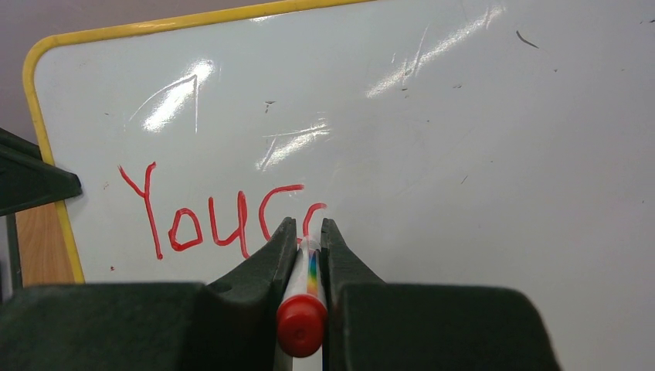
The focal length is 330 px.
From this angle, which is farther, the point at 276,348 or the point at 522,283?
the point at 522,283

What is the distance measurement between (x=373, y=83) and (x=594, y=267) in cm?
15.2

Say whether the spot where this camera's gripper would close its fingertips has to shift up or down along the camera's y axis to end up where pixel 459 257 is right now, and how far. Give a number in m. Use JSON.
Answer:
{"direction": "down", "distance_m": 0.021}

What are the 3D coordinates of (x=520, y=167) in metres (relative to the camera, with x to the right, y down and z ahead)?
(0.100, -0.008, 0.168)

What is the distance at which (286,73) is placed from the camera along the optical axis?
6.69 inches

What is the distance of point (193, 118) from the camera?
179 millimetres

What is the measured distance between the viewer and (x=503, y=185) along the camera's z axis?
17.1 cm

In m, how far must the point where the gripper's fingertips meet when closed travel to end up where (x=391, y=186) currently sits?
0.052

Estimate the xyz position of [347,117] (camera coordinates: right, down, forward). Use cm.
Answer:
(1.2, -3.4, 17.1)

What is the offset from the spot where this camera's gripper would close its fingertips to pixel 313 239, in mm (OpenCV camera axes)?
(0, 12, 35)

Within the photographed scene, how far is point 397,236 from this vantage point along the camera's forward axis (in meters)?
0.181

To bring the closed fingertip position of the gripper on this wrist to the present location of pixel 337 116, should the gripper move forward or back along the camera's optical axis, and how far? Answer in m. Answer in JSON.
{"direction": "forward", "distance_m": 0.022}

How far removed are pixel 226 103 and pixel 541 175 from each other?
168mm

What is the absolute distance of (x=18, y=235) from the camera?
42.9 cm

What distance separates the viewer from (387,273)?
0.611 ft

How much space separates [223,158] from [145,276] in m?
0.093

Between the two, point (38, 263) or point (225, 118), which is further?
point (38, 263)

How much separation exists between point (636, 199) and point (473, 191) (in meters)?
0.081

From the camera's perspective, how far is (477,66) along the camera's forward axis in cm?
16.2

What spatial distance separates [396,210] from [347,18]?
0.100 meters

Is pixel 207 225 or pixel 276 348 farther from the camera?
pixel 207 225

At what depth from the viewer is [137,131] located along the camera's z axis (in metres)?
0.183

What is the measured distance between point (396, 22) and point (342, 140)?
0.206 feet

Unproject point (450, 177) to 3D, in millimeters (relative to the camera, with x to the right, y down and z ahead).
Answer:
(65, -3, 172)

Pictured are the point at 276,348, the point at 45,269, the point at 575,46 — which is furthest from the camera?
the point at 45,269

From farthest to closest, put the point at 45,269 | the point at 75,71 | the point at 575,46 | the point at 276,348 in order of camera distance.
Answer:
1. the point at 45,269
2. the point at 75,71
3. the point at 575,46
4. the point at 276,348

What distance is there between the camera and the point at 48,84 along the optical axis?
0.181 meters
